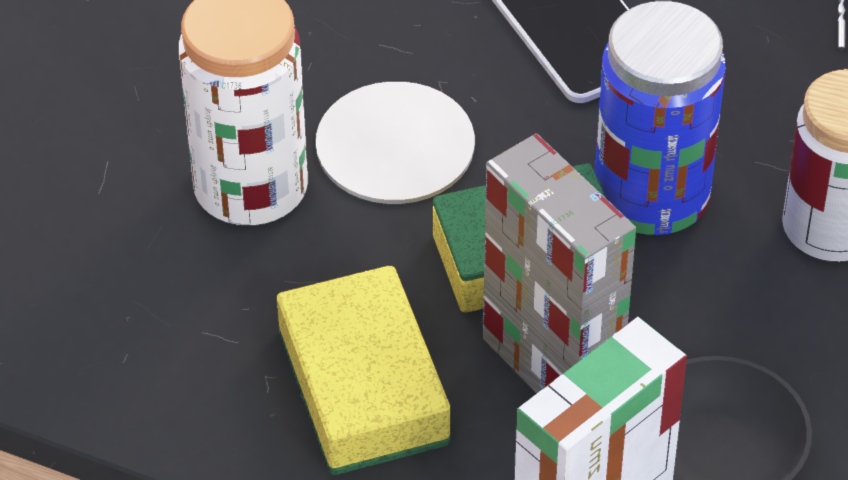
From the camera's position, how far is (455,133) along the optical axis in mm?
1756

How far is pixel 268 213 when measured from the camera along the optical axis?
1700 mm

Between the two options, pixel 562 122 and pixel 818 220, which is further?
pixel 562 122

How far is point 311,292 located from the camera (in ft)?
5.344

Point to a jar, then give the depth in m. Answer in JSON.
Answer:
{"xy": [244, 108], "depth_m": 1.621}

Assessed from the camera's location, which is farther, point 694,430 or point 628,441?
point 694,430

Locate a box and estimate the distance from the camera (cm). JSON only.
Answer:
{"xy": [551, 263], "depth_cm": 152.1}

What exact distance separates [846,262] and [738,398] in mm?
135

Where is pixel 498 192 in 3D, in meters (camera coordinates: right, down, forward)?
(0.042, -0.027, 1.534)

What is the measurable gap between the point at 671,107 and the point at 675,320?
0.139 m

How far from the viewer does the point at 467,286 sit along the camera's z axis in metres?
1.645

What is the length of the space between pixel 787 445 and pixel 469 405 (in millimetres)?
190

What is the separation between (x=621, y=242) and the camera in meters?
1.497

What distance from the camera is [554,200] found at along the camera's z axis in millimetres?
1508

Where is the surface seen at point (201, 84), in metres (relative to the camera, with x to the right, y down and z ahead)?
(-0.133, -0.093, 1.615)

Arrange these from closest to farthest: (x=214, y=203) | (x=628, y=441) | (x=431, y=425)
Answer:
(x=628, y=441) → (x=431, y=425) → (x=214, y=203)

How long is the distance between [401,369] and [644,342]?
0.642ft

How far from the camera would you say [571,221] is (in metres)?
1.498

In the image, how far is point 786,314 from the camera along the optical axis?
5.461ft
